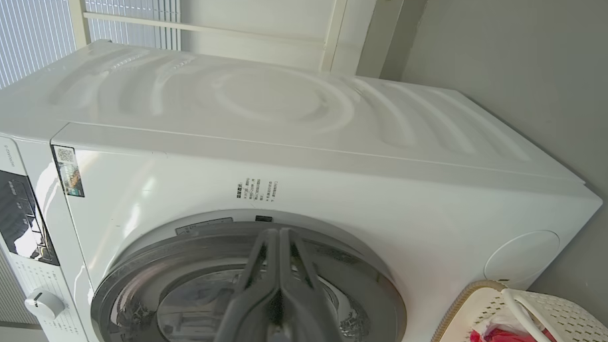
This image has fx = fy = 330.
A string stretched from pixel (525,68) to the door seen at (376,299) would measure 48 centimeters.
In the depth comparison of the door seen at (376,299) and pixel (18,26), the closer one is the door seen at (376,299).
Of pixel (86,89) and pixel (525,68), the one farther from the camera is pixel (525,68).
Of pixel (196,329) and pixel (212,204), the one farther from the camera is pixel (196,329).
